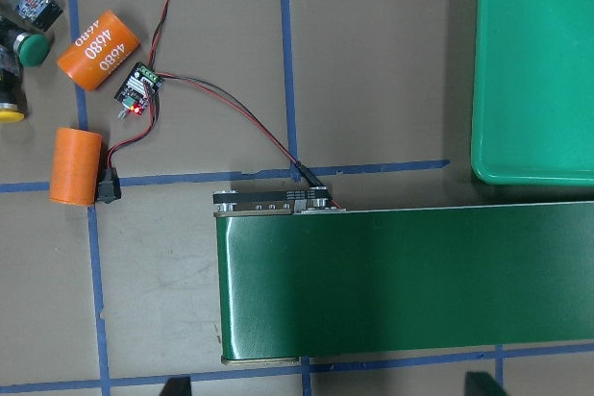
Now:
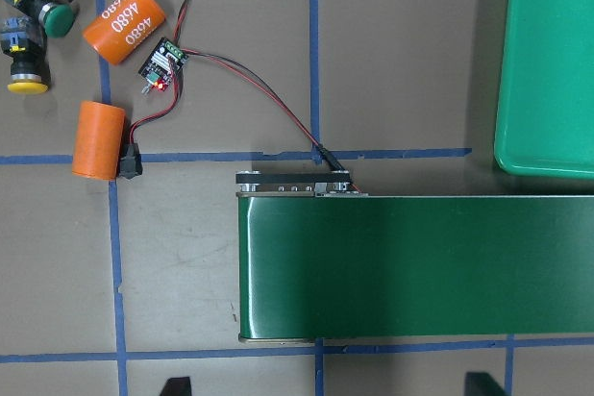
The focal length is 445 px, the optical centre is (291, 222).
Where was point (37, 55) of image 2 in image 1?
[13, 84]
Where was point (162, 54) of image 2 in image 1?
[138, 78]
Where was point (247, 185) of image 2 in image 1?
[224, 205]
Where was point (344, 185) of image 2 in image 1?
[323, 201]
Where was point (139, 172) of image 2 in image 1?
[118, 196]
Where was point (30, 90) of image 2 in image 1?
[6, 119]
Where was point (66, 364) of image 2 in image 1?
[49, 394]
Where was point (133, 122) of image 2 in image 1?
[110, 147]
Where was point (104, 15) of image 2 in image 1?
[77, 43]
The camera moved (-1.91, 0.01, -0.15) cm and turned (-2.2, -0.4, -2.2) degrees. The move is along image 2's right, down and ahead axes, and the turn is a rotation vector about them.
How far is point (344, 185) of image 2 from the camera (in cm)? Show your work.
Same point in image 1: (323, 201)
Lens distortion: small
Corrected for the turn = (323, 201) rotated by (2.2, 0.4, 2.2) degrees = (327, 185)
Disparity in x = 327 − 344 = -17 px
Pixels from centre = 327 − 291 = 36 px
Depth = (focal length × move right − pixels from centre × move ahead) ÷ disparity = (445 × (-1.91) − 36 × (-0.15)) ÷ (-17) = (-849.95 − (-5.4)) ÷ (-17) = -844.55 ÷ (-17) = 49.7 cm
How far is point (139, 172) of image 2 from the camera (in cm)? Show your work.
Same point in image 1: (118, 196)
Lens distortion: small
Corrected for the turn = (118, 196) rotated by (2.2, 0.4, 2.2) degrees = (122, 172)
Disparity in x = 122 − 139 = -17 px
Pixels from centre = 122 − 291 = -169 px
Depth = (focal length × move right − pixels from centre × move ahead) ÷ disparity = (445 × (-1.91) − (-169) × (-0.15)) ÷ (-17) = (-849.95 − 25.35) ÷ (-17) = -875.3 ÷ (-17) = 51.5 cm
